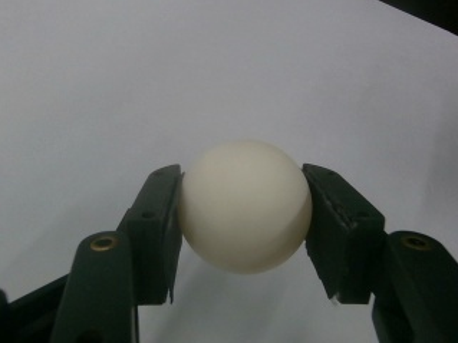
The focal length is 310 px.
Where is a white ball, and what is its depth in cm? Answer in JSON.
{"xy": [246, 203], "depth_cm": 7.0}
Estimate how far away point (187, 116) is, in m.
0.19
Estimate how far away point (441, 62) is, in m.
0.27
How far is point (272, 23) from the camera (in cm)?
26.1
